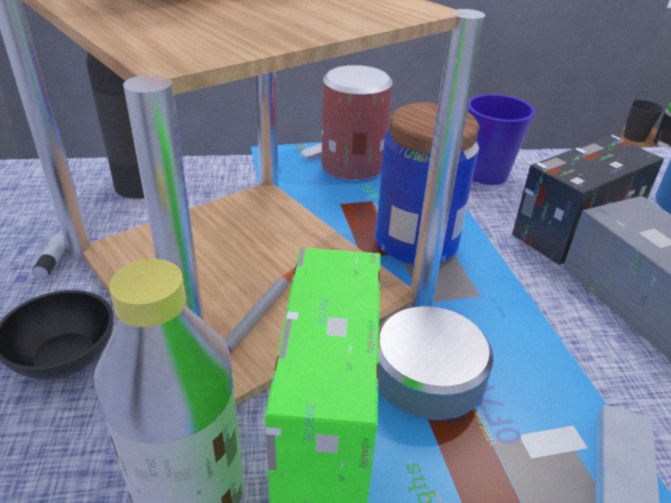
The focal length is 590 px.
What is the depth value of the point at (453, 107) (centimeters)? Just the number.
38.6
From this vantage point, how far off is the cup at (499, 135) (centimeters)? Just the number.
62.5
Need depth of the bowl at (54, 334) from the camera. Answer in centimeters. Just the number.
45.4
